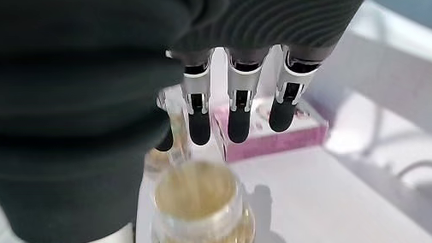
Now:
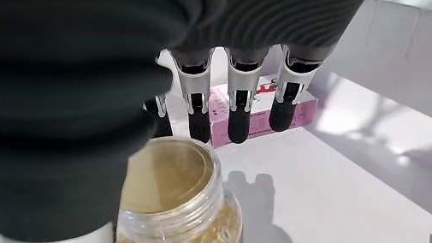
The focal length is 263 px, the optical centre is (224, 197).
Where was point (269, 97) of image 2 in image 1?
hidden
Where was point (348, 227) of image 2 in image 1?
out of view
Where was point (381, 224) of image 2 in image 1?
out of view
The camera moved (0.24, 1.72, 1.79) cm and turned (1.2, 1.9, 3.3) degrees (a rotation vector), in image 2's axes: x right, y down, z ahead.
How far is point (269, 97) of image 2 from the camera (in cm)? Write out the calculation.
In image 1: hidden, so can't triangulate
Depth by eye ≈ 24.7 cm
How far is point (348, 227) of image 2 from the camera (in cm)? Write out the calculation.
In image 1: out of view, so can't triangulate
Depth by eye ≈ 17.8 cm
